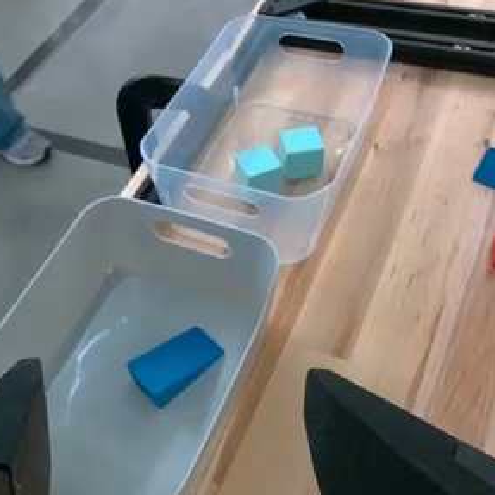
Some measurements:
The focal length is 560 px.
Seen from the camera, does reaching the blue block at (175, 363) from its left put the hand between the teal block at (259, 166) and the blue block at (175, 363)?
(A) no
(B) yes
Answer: (A) no
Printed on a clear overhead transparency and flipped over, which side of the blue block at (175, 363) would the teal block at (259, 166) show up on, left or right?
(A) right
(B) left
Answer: (B) left
